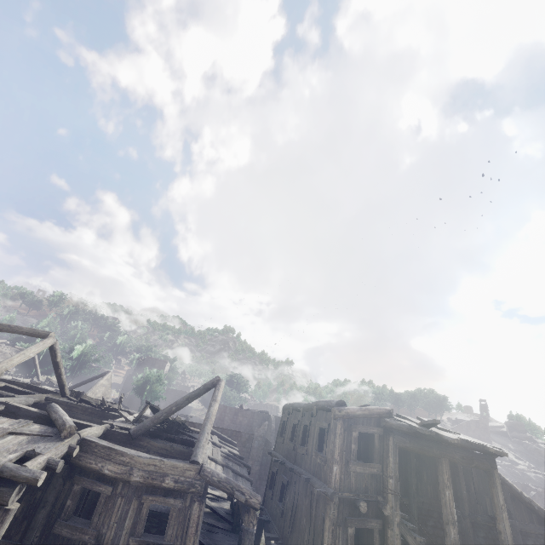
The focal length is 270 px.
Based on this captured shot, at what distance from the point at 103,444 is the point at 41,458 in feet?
6.72

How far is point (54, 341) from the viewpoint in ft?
47.2

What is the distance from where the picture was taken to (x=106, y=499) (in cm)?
915

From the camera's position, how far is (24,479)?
7223 millimetres

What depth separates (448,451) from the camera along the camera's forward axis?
1074 centimetres

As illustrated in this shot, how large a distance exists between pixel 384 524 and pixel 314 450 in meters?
3.19

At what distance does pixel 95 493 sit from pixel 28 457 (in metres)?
8.57

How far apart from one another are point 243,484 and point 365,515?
183 inches

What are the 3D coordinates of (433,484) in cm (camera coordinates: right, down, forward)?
(722, 947, 1220)

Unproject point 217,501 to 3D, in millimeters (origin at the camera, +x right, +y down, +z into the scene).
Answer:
(-3223, 13468, 15992)

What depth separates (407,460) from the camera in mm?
12352

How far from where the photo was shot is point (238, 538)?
11.8m

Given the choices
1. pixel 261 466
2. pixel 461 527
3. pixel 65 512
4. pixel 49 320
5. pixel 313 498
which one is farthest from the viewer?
pixel 49 320

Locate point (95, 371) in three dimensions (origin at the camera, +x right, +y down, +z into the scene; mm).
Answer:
(-28227, 15848, 43531)

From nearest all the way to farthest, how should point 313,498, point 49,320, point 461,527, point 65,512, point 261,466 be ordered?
1. point 65,512
2. point 313,498
3. point 461,527
4. point 261,466
5. point 49,320

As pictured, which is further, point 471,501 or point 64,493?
point 471,501

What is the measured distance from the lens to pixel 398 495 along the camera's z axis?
971 centimetres

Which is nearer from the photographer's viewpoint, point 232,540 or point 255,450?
point 232,540

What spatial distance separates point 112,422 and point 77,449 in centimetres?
384

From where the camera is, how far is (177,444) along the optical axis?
1236 centimetres

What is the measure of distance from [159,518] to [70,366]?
3829 centimetres

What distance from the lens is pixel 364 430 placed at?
1063 centimetres

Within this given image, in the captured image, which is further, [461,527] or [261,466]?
[261,466]
